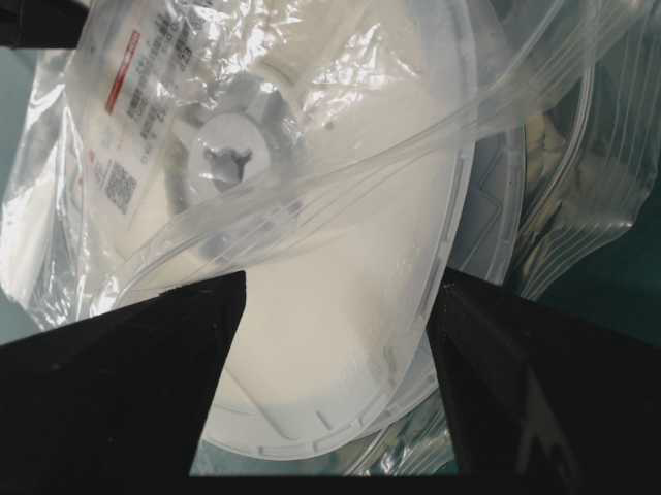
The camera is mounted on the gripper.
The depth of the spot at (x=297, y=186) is 0.20 m.
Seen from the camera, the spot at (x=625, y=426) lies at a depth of 0.08 m.
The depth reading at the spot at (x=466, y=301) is 0.12 m.
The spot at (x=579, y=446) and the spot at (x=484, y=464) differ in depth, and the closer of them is the spot at (x=579, y=446).
